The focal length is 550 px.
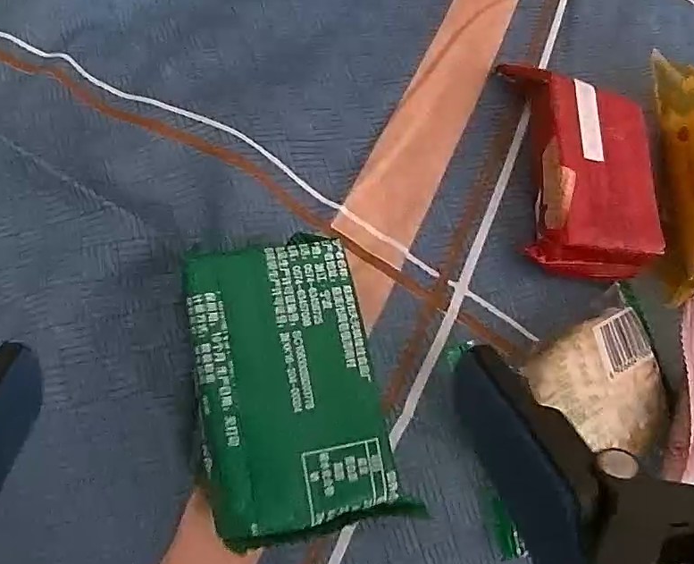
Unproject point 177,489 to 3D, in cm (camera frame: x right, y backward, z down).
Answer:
(-4.2, -13.2, 5.5)

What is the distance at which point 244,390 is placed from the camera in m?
0.121

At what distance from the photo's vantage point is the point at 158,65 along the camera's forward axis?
165mm

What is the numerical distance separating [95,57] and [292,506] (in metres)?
0.153

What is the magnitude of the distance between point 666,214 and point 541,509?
0.152m

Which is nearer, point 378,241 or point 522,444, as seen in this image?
point 522,444

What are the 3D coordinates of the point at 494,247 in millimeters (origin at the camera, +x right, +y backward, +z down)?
(47, -171, -10)

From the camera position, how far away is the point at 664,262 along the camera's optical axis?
17.4cm

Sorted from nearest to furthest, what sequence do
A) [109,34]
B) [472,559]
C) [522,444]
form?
1. [522,444]
2. [472,559]
3. [109,34]

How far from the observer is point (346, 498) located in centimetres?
12.1

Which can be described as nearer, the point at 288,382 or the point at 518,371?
the point at 288,382

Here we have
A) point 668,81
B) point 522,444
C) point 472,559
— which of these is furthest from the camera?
point 668,81

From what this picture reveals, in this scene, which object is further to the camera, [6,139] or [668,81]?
[668,81]

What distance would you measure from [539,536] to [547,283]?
105 mm

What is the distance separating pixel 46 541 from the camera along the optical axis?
0.395ft

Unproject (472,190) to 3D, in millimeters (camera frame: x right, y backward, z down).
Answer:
(41, -175, -28)

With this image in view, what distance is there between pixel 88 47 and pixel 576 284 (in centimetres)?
18.4

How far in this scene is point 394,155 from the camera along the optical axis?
17.3 cm

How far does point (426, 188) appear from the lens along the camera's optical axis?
17.2 centimetres

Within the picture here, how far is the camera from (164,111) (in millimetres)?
160

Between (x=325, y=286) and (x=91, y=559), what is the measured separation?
0.096m

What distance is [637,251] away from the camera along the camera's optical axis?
0.515 feet

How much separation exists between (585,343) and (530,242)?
0.041 meters
